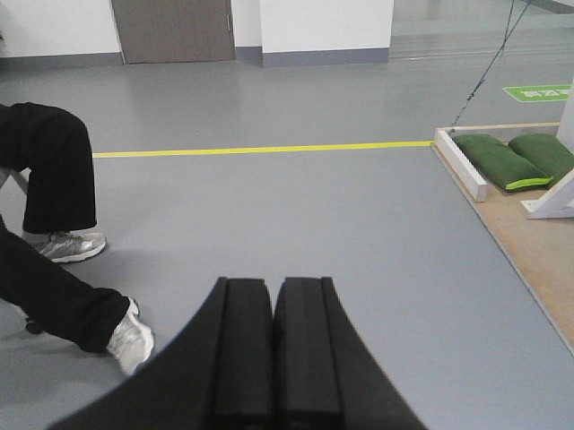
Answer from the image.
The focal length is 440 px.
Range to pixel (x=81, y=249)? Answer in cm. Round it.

152

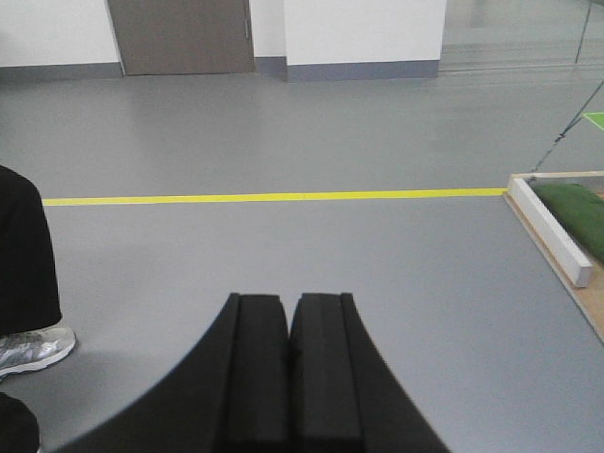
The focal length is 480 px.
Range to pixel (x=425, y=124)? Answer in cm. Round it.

237

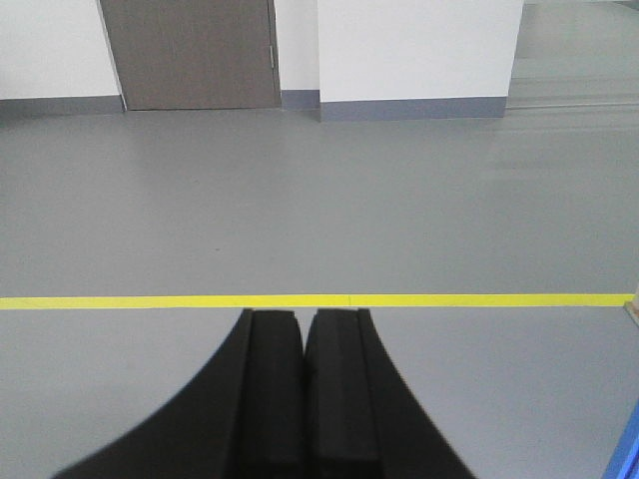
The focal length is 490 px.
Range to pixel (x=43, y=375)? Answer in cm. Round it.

125

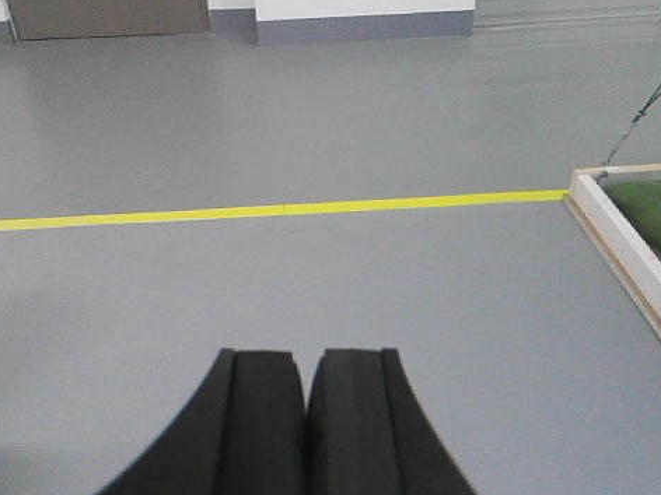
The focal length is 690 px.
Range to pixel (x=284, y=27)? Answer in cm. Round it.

298

